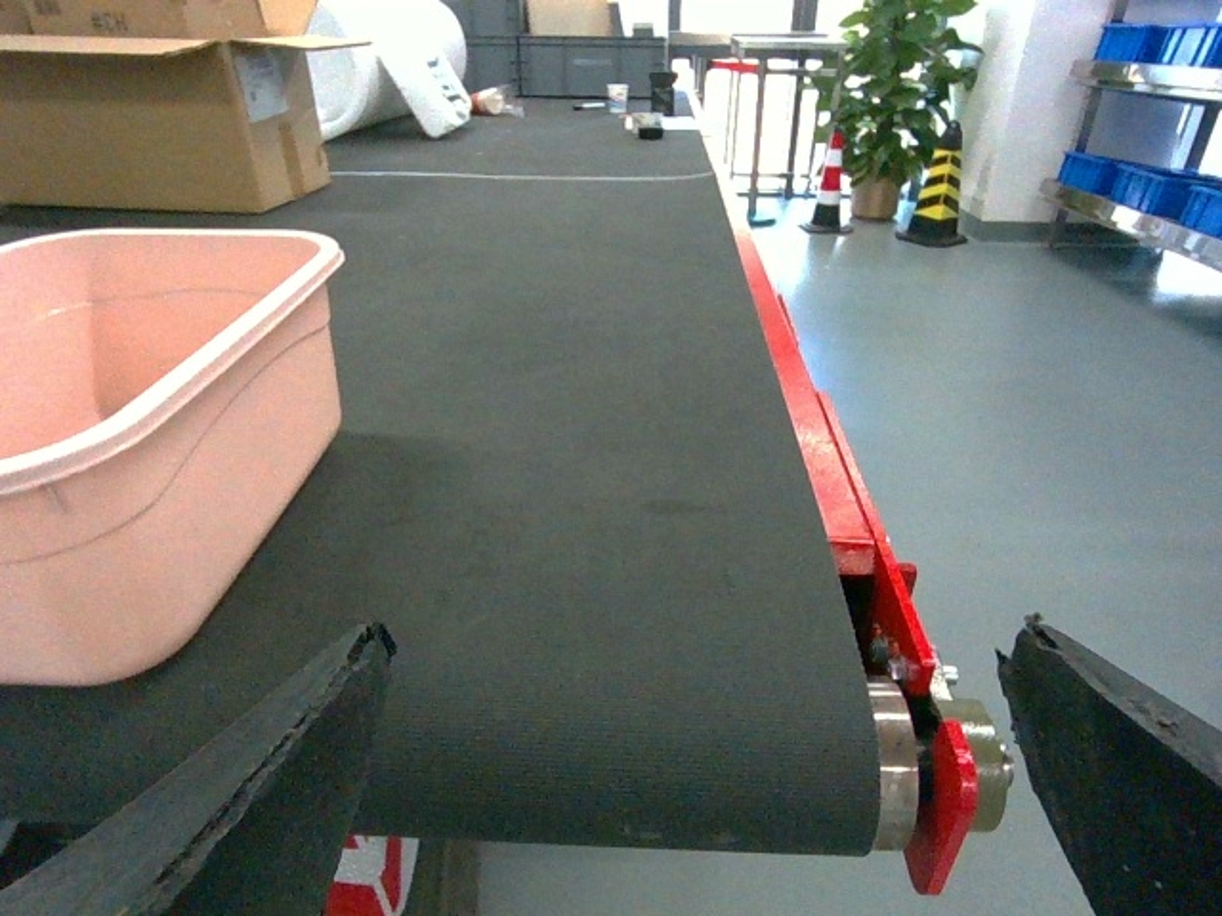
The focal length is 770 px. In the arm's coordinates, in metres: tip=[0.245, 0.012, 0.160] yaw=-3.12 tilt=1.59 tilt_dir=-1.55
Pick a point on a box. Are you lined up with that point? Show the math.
Box: pixel (134, 499)
Going straight down, the gripper lands: below the image
Offset right in the image: about -0.227 m
Offset up in the image: about 0.205 m
Image right, in the arm's axes = (cos(yaw), sin(yaw)) = (cos(-3.12), sin(-3.12)) = (-1.000, -0.022)
Image up, in the arm's axes = (-sin(yaw), cos(yaw)) = (0.022, -1.000)
Move = offset right * image right + offset up * image up = -0.227 * (-1.000, -0.022) + 0.205 * (0.022, -1.000) = (0.232, -0.200) m
Goal = tip + move = (0.245, 0.012) + (0.232, -0.200) = (0.477, -0.188) m
Distance to move = sqrt(0.232^2 + (-0.200)^2) = 0.306 m
Lined up (within 0.02 m)? 0.306 >= 0.02, so no
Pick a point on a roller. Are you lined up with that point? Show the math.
Roller: pixel (894, 768)
Going straight down, the gripper lands: below the image
Offset right in the image: about 0.123 m
Offset up in the image: about 0.181 m
Image right, in the arm's axes = (cos(yaw), sin(yaw)) = (cos(-3.12), sin(-3.12)) = (-1.000, -0.022)
Image up, in the arm's axes = (-sin(yaw), cos(yaw)) = (0.022, -1.000)
Move = offset right * image right + offset up * image up = 0.123 * (-1.000, -0.022) + 0.181 * (0.022, -1.000) = (-0.119, -0.184) m
Goal = tip + move = (0.245, 0.012) + (-0.119, -0.184) = (0.126, -0.172) m
Distance to move = sqrt((-0.119)^2 + (-0.184)^2) = 0.219 m
Lined up (within 0.02 m)? 0.219 >= 0.02, so no
